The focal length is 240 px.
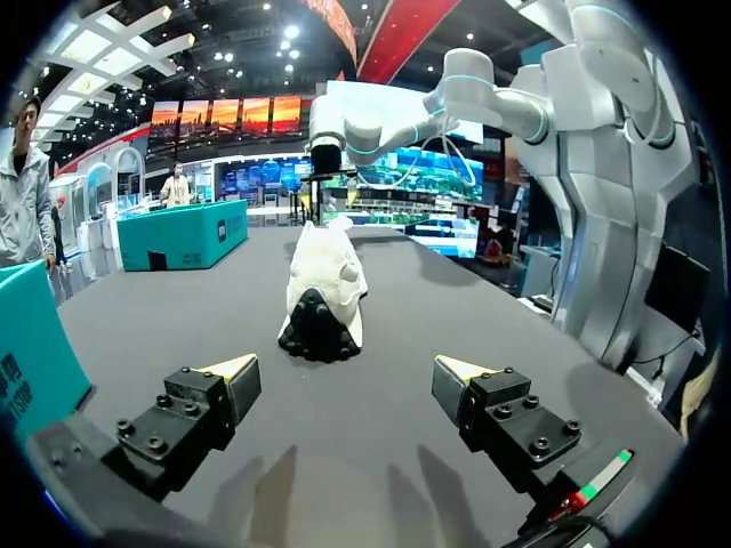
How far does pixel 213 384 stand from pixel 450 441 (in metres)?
0.166

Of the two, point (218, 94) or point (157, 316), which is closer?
point (157, 316)

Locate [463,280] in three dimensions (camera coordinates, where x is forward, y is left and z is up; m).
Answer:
(0.476, -0.222, -0.015)

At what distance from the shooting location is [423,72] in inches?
137.85

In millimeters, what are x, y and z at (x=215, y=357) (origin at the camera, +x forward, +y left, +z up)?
(217, 153, -91)

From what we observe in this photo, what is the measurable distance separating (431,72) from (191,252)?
5.369 metres

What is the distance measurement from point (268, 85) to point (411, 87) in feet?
10.147

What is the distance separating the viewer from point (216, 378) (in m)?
0.066

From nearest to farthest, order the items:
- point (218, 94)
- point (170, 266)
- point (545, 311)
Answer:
point (170, 266) < point (545, 311) < point (218, 94)

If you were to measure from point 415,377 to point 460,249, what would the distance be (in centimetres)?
325.8

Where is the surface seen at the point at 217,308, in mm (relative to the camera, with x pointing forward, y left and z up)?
(318, 211, -53)

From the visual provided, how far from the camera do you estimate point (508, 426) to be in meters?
0.046

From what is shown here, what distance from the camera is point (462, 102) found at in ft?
1.291

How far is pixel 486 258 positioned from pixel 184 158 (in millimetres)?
6416

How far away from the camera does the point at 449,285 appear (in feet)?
1.467

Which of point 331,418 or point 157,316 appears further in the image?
point 157,316

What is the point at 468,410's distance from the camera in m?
0.067

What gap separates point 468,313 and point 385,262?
281 mm

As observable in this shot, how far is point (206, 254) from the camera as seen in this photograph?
0.469 meters

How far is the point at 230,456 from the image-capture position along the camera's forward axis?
11.5cm

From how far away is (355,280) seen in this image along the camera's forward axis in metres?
0.249

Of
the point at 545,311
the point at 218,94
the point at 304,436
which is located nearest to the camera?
the point at 304,436

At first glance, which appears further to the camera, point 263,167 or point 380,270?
point 263,167
